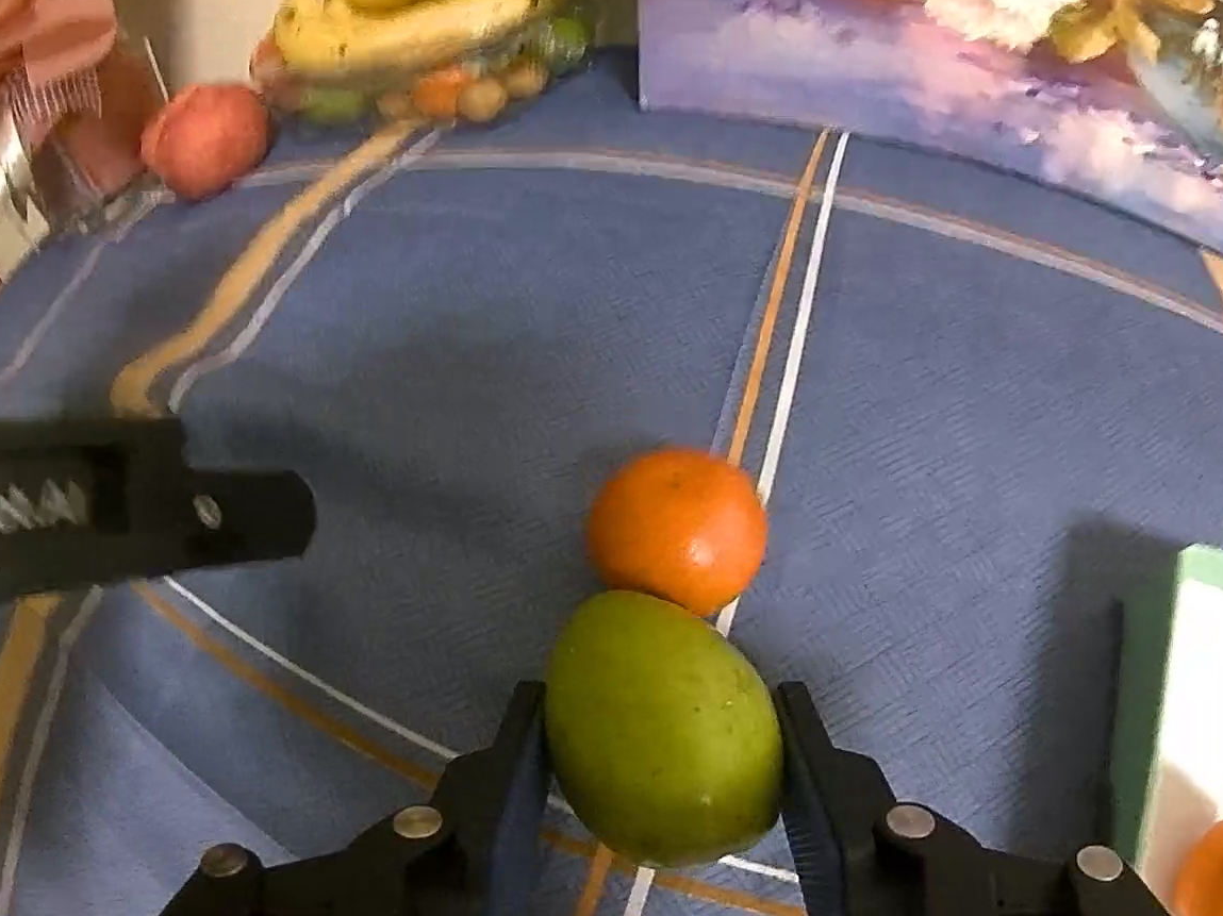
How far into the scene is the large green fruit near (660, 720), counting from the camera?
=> around 3.8 in
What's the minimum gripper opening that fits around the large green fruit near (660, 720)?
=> around 1.5 in
